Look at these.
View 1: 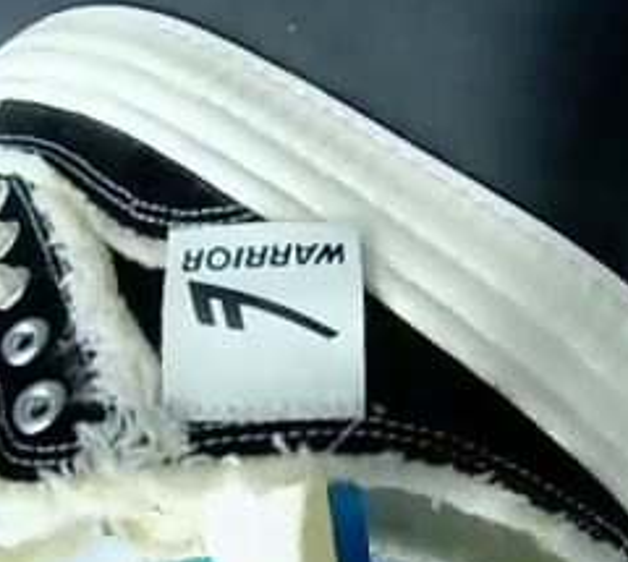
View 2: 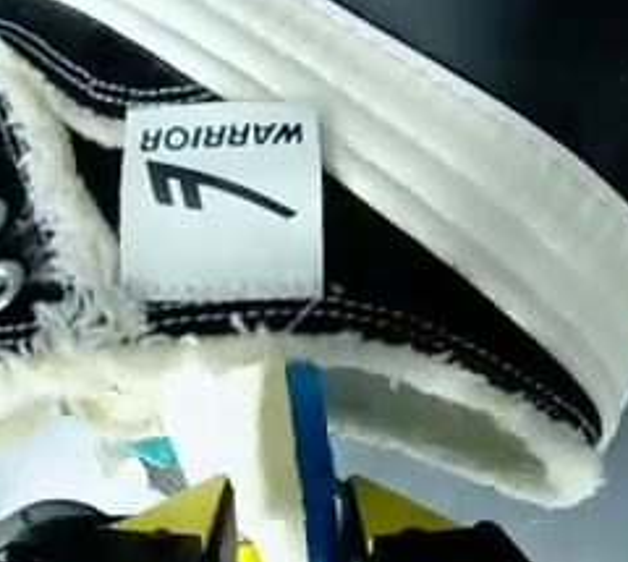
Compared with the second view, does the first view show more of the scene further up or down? Up
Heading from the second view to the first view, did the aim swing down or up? Up
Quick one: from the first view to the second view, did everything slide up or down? Up
